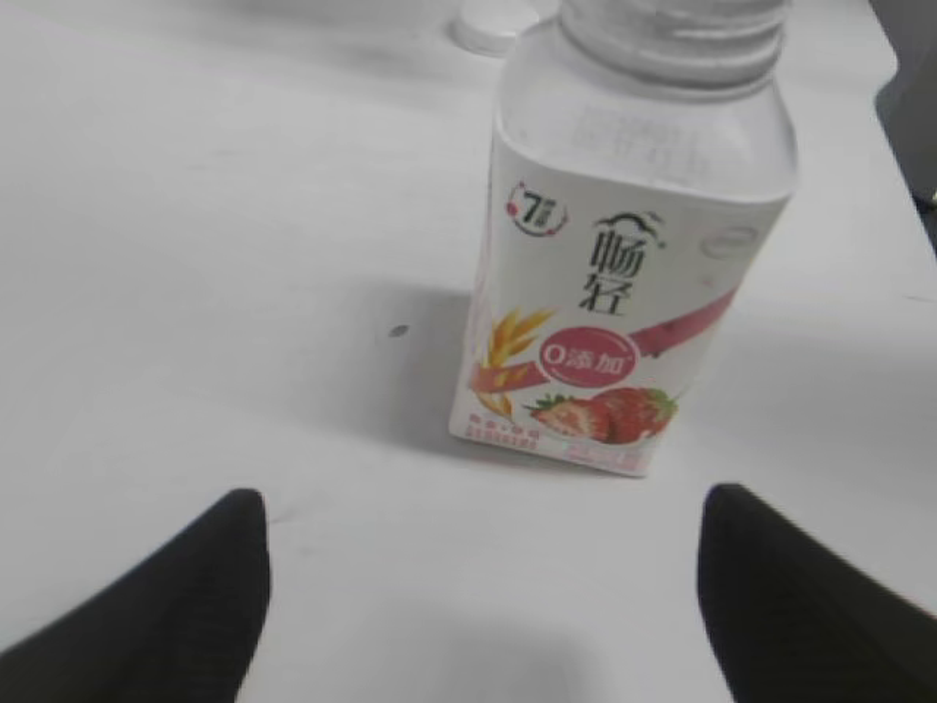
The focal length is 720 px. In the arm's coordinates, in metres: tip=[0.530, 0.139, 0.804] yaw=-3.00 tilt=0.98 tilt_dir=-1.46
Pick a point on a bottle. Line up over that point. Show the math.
Bottle: pixel (631, 249)
Spot straight below the gripper: (469, 612)
Offset right in the image ~ 0.024 m
Offset up in the image ~ 0.044 m
Image right, in the arm's axes = (cos(yaw), sin(yaw)) = (cos(-3.00), sin(-3.00)) = (-0.990, -0.141)
Image up, in the arm's axes = (-sin(yaw), cos(yaw)) = (0.141, -0.990)
Move = offset right * image right + offset up * image up = 0.024 * (-0.990, -0.141) + 0.044 * (0.141, -0.990) = (-0.018, -0.047) m
Target = tip + move = (0.530, 0.139) + (-0.018, -0.047) = (0.512, 0.092) m
Length of the move = sqrt((-0.018)**2 + (-0.047)**2) = 0.050 m
Lined up to begin with (within 0.02 m)? 0.050 >= 0.02, so no
